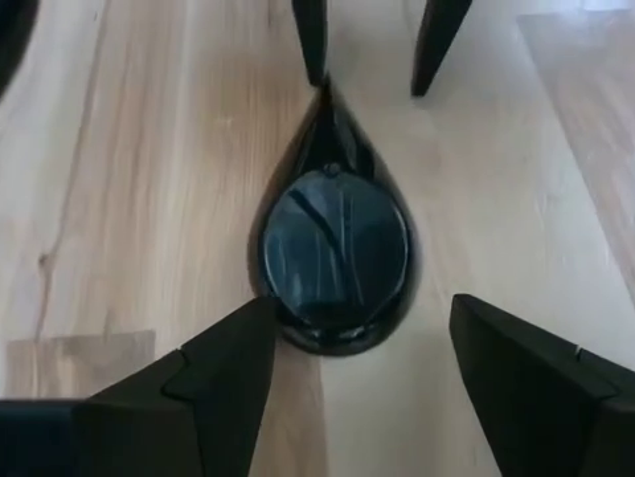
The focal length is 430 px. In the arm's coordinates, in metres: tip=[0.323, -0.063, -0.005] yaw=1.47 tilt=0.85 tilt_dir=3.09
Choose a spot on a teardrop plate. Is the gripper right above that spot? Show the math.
Teardrop plate: pixel (334, 245)
Going straight down, the gripper lands at: (366, 317)
Error right in the image: about -0.008 m
Error up in the image: about 0.016 m
Image right, in the arm's axes = (cos(yaw), sin(yaw)) = (cos(1.47), sin(1.47)) = (0.101, 0.995)
Image up, in the arm's axes = (-sin(yaw), cos(yaw)) = (-0.995, 0.101)
Move = error right * image right + error up * image up = -0.008 * (0.101, 0.995) + 0.016 * (-0.995, 0.101) = (-0.017, -0.006) m
Target = tip + move = (0.323, -0.063) + (-0.017, -0.006) = (0.306, -0.069) m
Length of the move = sqrt((-0.017)^2 + (-0.006)^2) = 0.018 m
Lined up (within 0.02 m)? 0.018 < 0.02, so yes
